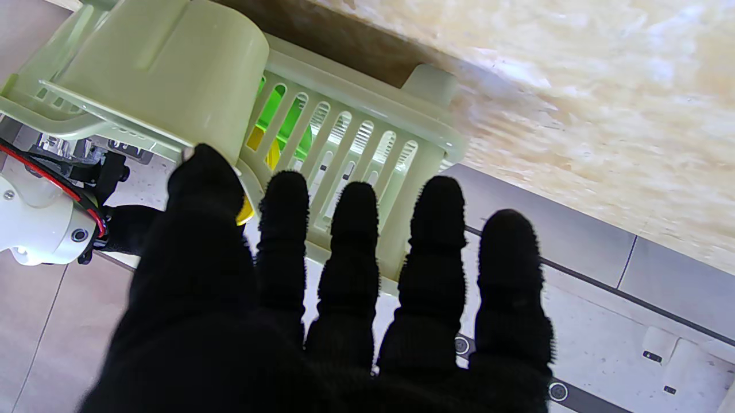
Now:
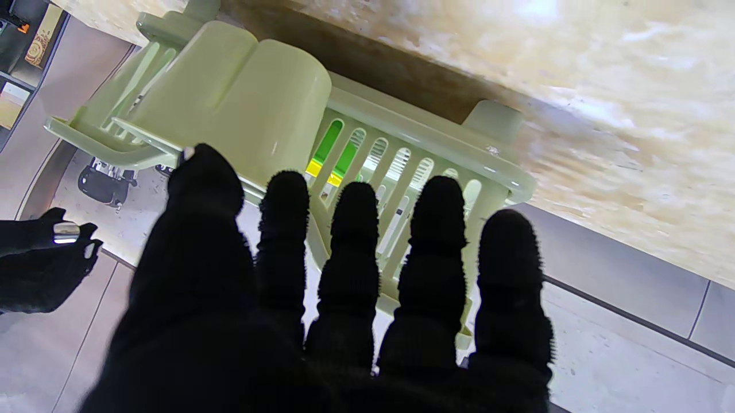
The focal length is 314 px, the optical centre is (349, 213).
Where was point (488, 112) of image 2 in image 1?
[426, 77]
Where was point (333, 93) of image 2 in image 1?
[272, 57]
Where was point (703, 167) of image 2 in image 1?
[611, 124]
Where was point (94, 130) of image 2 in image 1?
[28, 99]
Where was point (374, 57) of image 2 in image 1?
[316, 21]
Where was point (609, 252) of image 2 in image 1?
[550, 213]
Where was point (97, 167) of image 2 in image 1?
[45, 146]
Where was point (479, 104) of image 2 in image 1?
[417, 68]
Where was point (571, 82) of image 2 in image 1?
[492, 44]
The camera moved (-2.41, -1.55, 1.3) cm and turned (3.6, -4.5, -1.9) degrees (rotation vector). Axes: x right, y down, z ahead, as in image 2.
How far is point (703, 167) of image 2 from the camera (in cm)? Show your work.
In image 1: (611, 124)
Lens distortion: too large to triangulate
Estimated depth ~ 21.3 cm
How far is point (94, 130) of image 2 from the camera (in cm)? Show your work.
In image 1: (28, 99)
Lens distortion: too large to triangulate
Estimated depth ~ 28.9 cm
